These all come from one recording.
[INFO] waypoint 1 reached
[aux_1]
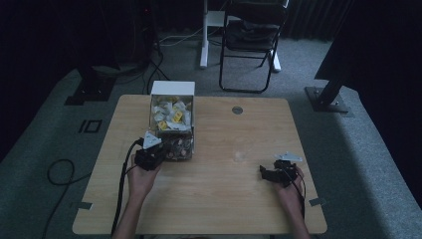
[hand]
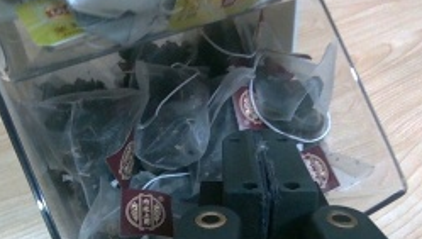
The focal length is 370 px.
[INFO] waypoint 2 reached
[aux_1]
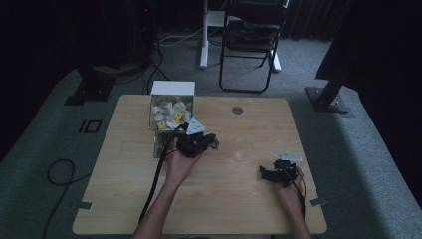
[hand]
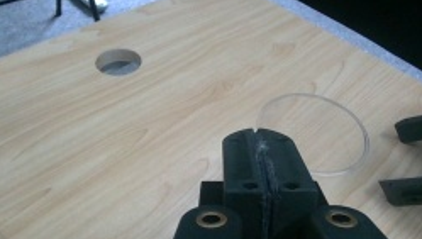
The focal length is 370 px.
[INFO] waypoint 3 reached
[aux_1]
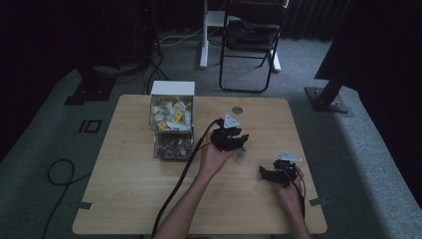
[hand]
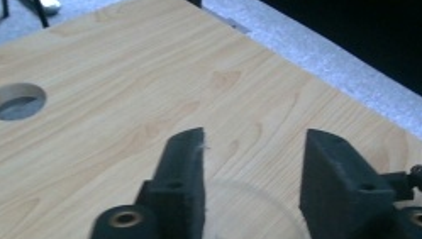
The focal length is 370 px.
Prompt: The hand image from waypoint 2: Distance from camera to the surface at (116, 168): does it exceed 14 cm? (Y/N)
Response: Y

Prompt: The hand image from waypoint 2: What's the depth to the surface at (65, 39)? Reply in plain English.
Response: Somewhere near 44.4 cm.

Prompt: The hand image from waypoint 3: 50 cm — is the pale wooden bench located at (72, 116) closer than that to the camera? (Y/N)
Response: Y

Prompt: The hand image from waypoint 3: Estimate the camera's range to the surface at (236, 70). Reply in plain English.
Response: I'd estimate 40.0 cm.

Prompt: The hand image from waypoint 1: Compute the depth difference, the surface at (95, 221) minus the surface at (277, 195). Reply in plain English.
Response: The surface at (95, 221) is farther by 5.5 cm.

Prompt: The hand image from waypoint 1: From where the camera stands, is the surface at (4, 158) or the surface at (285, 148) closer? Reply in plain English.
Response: The surface at (285, 148) is the nearer one.

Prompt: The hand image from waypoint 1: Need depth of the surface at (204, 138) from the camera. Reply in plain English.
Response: About 14.1 cm from the camera.

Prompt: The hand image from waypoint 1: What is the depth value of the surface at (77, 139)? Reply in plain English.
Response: That's 14.4 cm.

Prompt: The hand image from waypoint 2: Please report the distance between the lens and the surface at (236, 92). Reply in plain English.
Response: It's roughly 39.6 cm from the lens.

